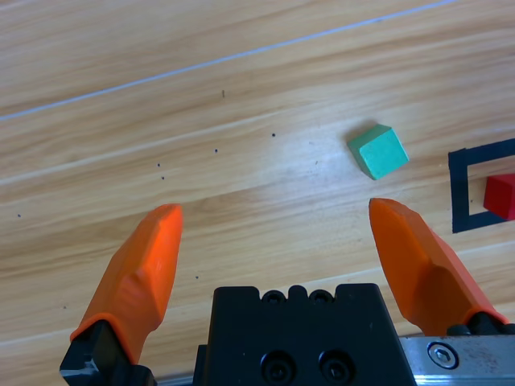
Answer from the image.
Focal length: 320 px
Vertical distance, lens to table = 360 mm
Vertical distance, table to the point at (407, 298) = 262 mm
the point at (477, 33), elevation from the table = 0 mm
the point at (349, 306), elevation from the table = 293 mm
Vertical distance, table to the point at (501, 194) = 27 mm
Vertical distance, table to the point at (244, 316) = 295 mm
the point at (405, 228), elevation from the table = 252 mm
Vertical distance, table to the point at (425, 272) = 269 mm
